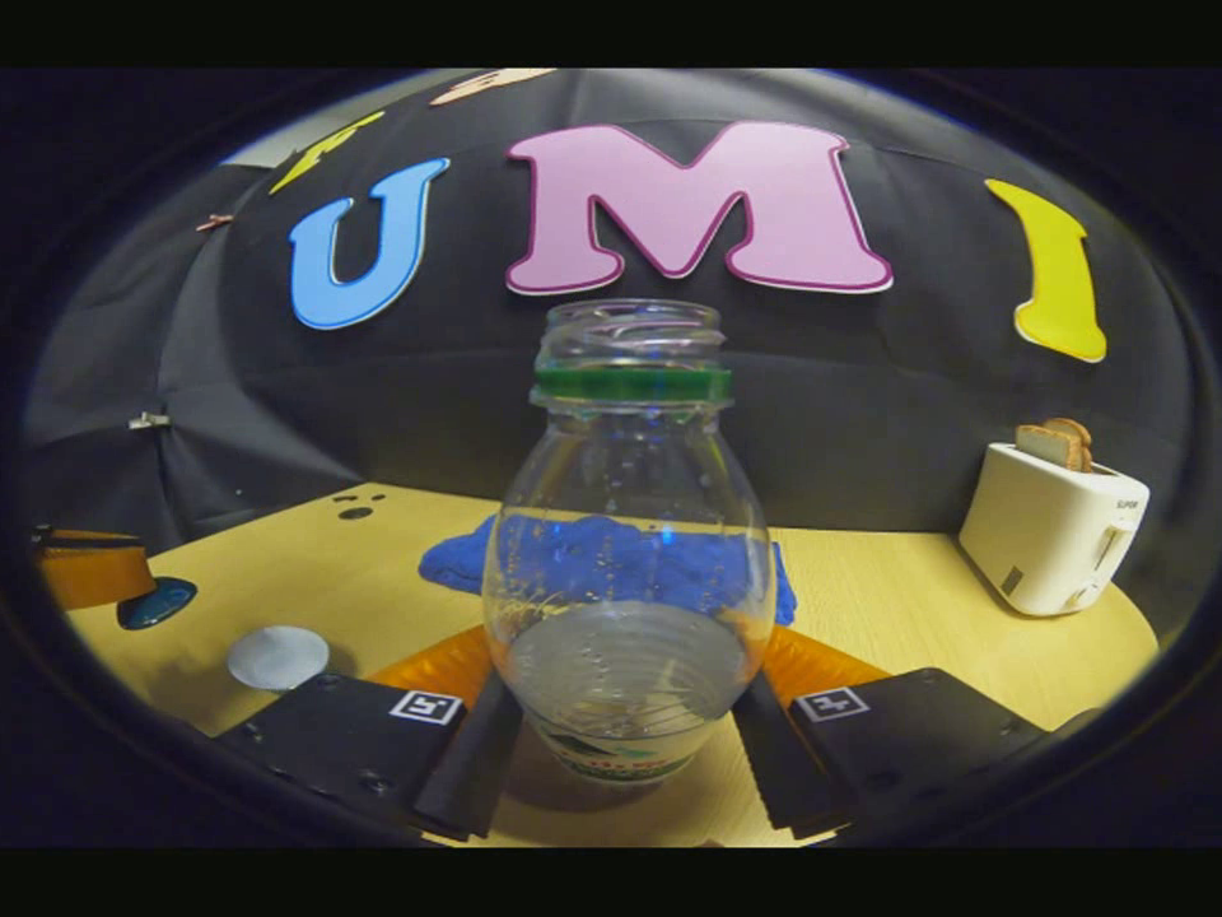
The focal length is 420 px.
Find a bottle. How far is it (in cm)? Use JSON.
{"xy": [630, 562], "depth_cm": 7.7}
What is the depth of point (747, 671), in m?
0.090
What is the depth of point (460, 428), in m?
0.538
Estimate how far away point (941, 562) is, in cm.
36.8
